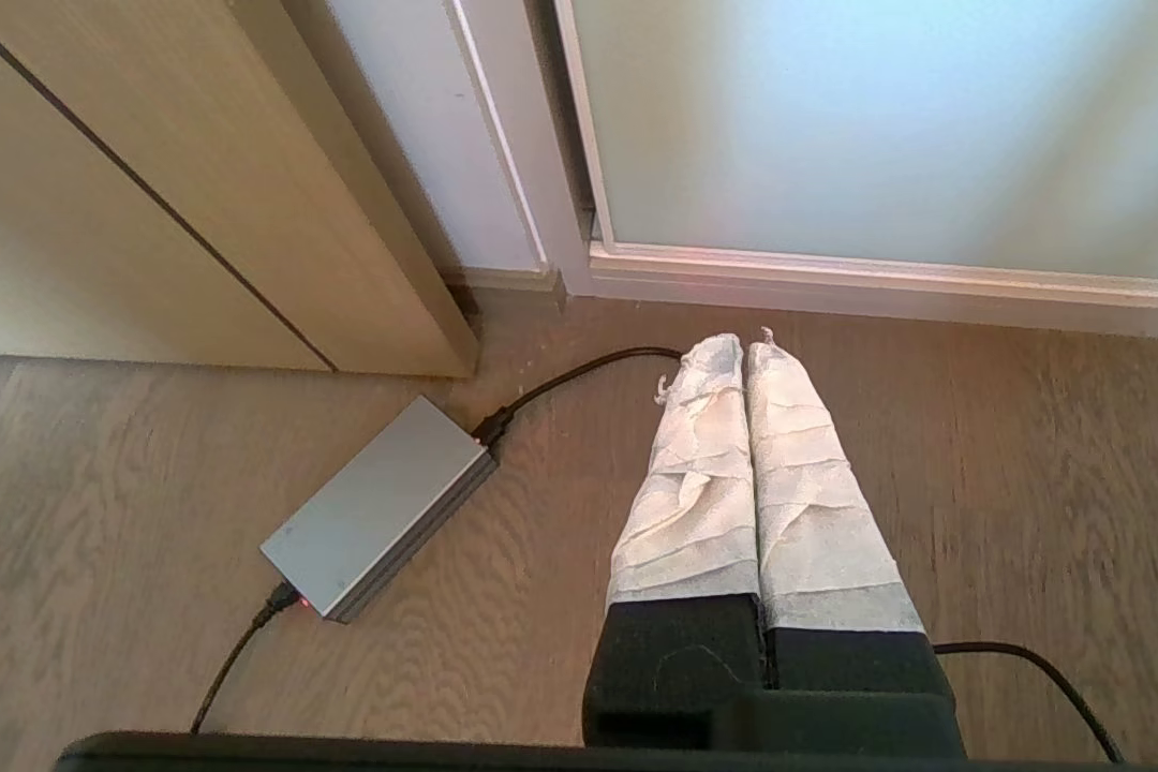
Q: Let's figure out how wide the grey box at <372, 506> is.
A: That'd be about 113 mm.
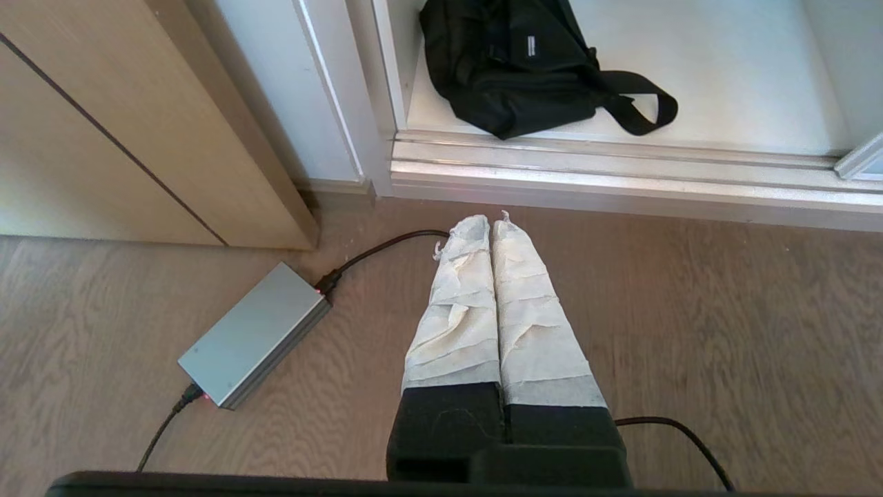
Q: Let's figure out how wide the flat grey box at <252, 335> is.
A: That'd be about 113 mm.
